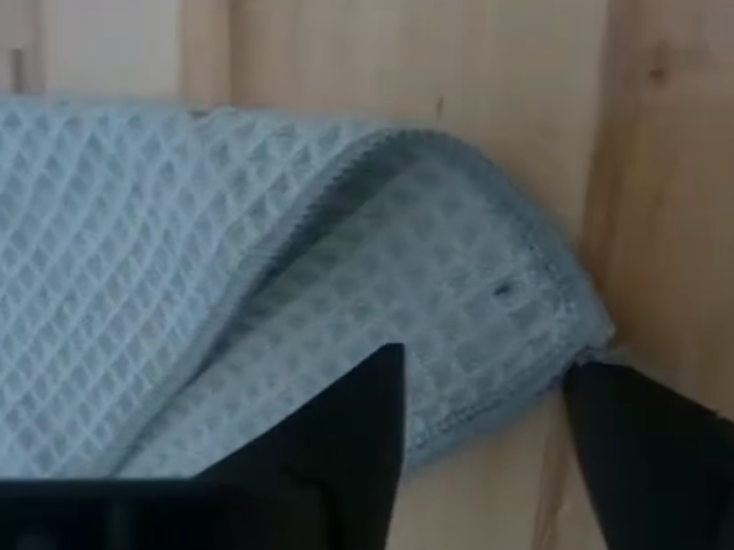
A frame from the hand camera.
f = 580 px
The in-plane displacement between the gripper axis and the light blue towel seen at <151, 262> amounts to 8 centimeters to the left and 2 centimeters up.
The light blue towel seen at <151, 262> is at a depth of 13 centimeters.
